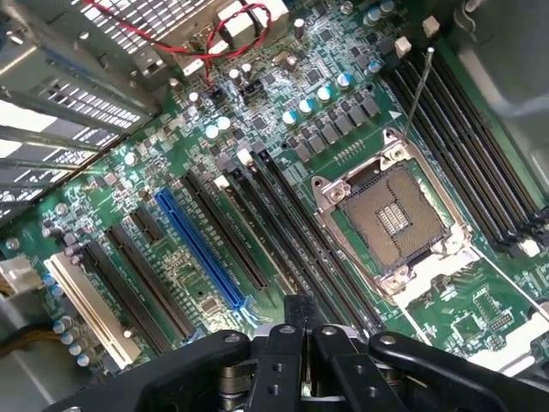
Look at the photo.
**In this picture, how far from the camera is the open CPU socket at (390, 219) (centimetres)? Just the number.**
22.1

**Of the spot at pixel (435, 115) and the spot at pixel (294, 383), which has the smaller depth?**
spot at pixel (294, 383)

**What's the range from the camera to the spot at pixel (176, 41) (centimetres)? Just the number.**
19.2

